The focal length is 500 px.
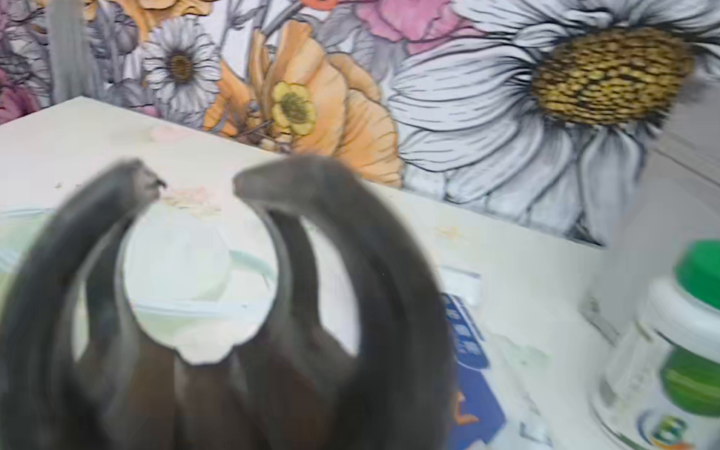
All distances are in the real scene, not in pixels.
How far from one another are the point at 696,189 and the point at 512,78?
7.84 inches

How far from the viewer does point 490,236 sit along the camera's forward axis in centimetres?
49.4

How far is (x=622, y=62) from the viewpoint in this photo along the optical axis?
0.477m

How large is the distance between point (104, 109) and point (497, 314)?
19.88 inches

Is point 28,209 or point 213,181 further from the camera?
point 213,181

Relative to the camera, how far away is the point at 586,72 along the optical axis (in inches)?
19.16

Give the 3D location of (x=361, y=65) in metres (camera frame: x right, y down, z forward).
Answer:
(-0.002, -0.156, 0.537)

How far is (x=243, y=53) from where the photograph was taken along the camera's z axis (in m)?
0.571

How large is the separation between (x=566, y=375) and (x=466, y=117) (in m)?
0.249

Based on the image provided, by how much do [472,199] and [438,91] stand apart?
10.9 centimetres

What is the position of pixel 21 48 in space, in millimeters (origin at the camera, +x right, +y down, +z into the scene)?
(-448, -222, 563)

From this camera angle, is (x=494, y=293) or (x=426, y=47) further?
(x=426, y=47)

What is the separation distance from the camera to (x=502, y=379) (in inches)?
11.83

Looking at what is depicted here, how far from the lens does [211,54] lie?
1.918ft

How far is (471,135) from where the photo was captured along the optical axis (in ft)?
1.760

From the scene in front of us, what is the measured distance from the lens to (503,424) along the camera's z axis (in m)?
0.281

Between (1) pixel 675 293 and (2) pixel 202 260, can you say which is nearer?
(1) pixel 675 293
